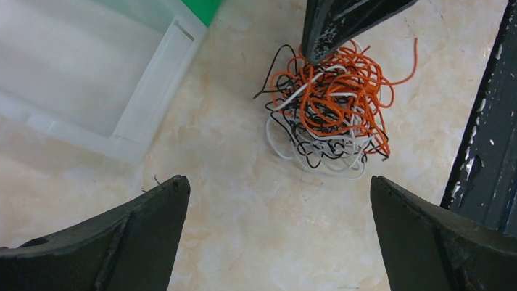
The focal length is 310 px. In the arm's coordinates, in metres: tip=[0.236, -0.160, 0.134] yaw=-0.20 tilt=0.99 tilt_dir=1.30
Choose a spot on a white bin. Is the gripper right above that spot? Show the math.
White bin: at (84, 37)
Spot straight below the gripper: (263, 183)
Offset right in the image ≈ -0.150 m
Offset up in the image ≈ 0.121 m
Image right, in the arm's axes = (cos(yaw), sin(yaw)) = (cos(-0.20), sin(-0.20)) = (0.980, -0.199)
Image up, in the arm's axes = (-sin(yaw), cos(yaw)) = (0.199, 0.980)
Move = offset right · image right + offset up · image up = -0.150 · (0.980, -0.199) + 0.121 · (0.199, 0.980) = (-0.123, 0.148) m
Goal = tip + move = (0.236, -0.160) + (-0.123, 0.148) = (0.113, -0.012) m
Distance to move = √((-0.123)² + 0.148²) = 0.192 m
Lined up (within 0.02 m)? 0.192 ≥ 0.02, so no
